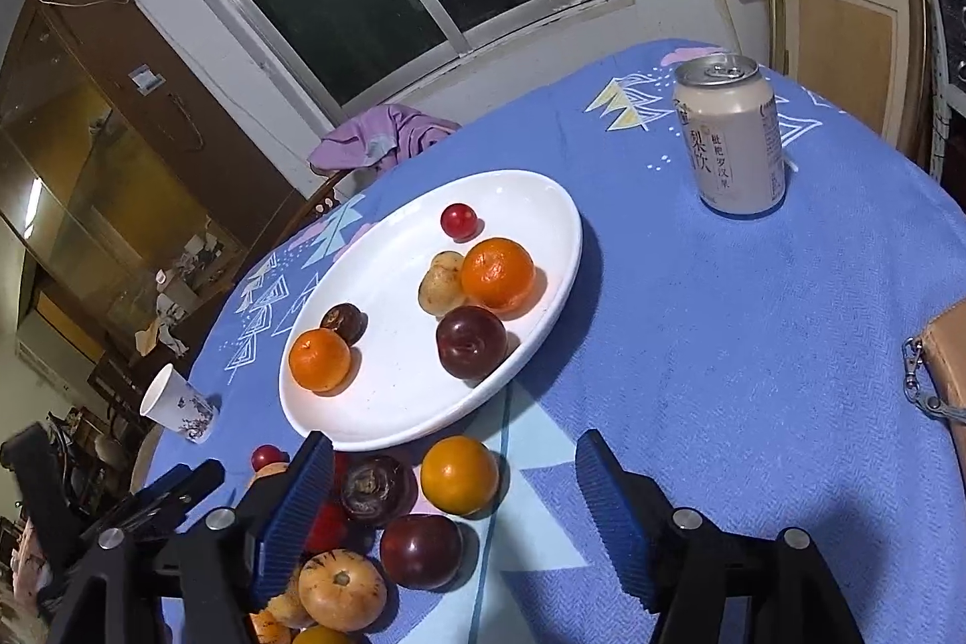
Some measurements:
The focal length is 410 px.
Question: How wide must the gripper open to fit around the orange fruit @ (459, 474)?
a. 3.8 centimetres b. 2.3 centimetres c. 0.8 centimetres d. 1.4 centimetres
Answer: a. 3.8 centimetres

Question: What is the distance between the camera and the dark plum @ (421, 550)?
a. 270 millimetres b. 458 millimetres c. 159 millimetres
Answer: c. 159 millimetres

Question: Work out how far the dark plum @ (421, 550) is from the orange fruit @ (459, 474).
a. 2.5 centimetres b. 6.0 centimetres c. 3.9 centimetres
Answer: c. 3.9 centimetres

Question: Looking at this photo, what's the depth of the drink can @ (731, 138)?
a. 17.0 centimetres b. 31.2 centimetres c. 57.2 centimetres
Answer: a. 17.0 centimetres

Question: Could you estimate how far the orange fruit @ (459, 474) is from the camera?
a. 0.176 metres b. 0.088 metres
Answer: a. 0.176 metres

